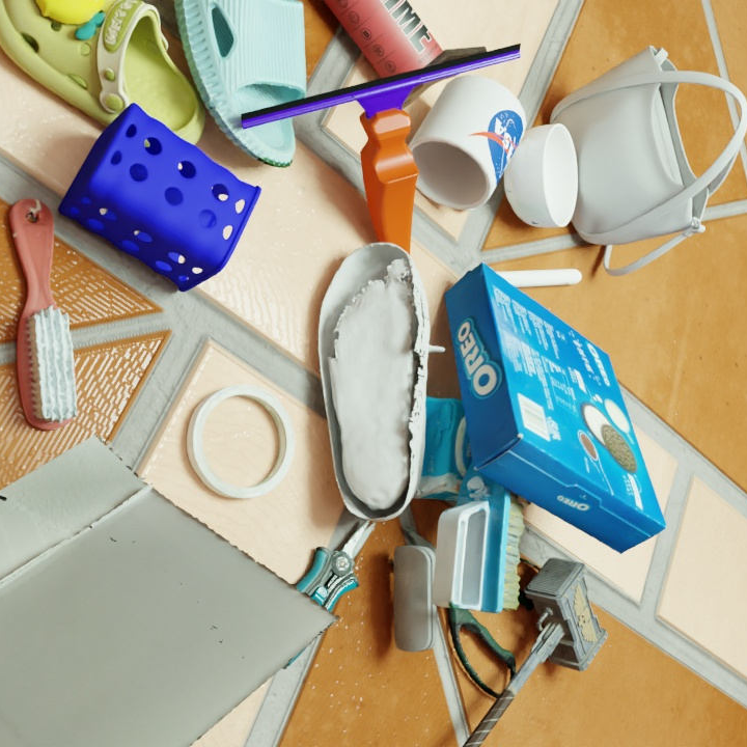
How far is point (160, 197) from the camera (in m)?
0.68
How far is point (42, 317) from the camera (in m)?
0.67
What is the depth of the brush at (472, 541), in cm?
80.9
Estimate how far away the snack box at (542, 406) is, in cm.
88.7
